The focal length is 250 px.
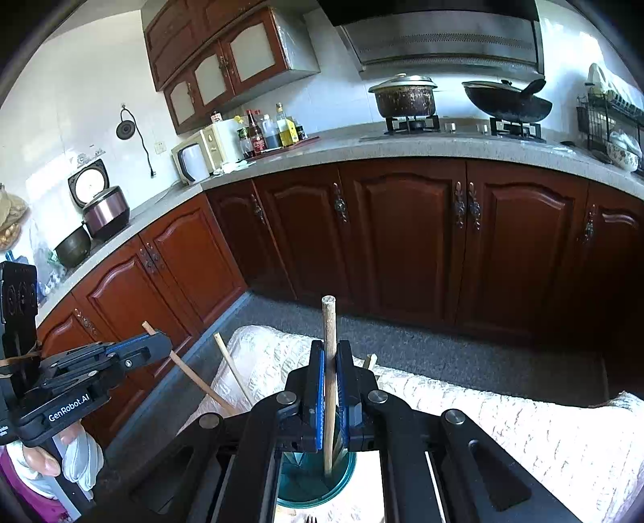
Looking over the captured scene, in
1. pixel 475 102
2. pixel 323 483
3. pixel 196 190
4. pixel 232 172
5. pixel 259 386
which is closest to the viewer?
pixel 323 483

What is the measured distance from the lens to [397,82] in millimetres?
564

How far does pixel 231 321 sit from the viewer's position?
1.378 meters

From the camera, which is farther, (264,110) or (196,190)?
(264,110)

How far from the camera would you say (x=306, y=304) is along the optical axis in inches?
51.18

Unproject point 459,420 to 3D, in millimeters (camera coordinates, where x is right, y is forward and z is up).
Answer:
(44, 63, -44)

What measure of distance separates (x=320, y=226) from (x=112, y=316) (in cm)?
99.6

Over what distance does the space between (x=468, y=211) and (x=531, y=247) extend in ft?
0.755

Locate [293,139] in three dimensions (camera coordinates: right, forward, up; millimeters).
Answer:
(-152, 1043, 704)

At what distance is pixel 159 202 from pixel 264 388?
4.078 feet

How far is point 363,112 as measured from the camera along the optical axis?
3.285 ft

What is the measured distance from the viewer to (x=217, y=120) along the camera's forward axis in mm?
1076

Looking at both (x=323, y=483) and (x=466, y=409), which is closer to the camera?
(x=323, y=483)

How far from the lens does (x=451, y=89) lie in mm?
723

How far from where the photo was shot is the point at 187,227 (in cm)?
106.9

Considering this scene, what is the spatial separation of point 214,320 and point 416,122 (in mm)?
1380

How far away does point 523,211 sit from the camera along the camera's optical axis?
497 mm
